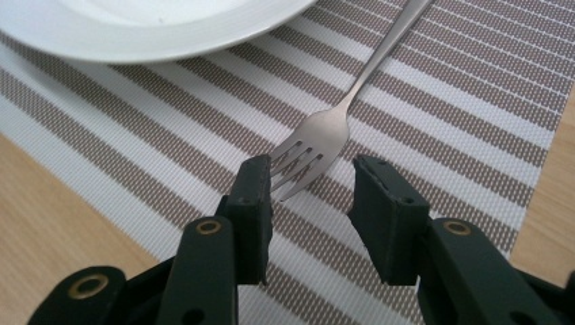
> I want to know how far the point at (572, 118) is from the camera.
About 146mm
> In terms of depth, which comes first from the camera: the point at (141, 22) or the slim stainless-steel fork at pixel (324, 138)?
The slim stainless-steel fork at pixel (324, 138)
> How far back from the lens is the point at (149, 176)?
About 139mm
